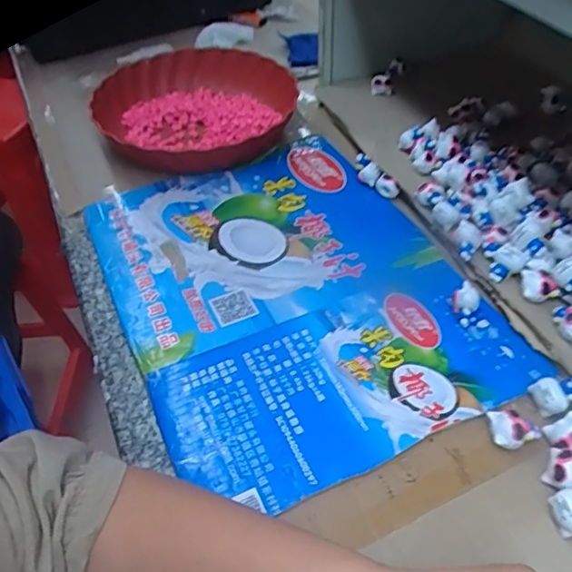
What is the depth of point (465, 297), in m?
0.44
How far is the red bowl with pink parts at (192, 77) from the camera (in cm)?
67.8
